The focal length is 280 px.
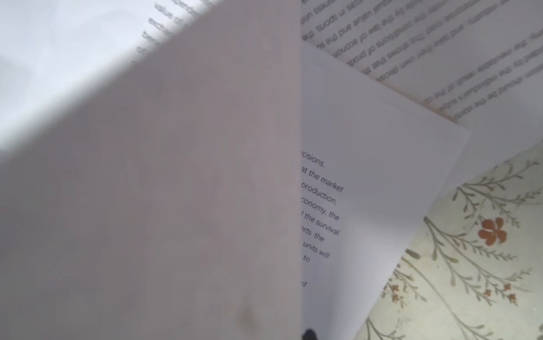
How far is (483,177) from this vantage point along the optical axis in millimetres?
126

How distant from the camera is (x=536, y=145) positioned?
12.0cm

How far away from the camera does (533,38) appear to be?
11.4cm

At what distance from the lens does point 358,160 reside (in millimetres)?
133

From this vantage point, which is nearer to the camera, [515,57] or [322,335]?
[515,57]

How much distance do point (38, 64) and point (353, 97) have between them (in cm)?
14.6

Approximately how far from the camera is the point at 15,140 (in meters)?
0.152

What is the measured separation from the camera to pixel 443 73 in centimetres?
12.2

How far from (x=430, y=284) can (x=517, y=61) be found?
4.24 inches

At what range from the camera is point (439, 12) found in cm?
11.8

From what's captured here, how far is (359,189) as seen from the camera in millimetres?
135

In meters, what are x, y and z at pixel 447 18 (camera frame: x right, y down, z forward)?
(0.077, -0.062, 0.118)

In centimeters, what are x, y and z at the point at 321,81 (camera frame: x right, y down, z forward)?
(2.3, -3.7, 12.7)

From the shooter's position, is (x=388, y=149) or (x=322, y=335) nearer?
(x=388, y=149)

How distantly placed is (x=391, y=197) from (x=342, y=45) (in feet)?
0.233

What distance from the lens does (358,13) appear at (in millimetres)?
123

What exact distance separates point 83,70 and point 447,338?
0.226 metres

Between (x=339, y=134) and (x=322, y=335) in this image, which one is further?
(x=322, y=335)

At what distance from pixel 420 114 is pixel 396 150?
0.018m

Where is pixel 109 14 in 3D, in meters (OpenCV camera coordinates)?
(-0.070, -0.064, 0.136)

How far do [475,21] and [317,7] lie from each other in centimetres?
6.9
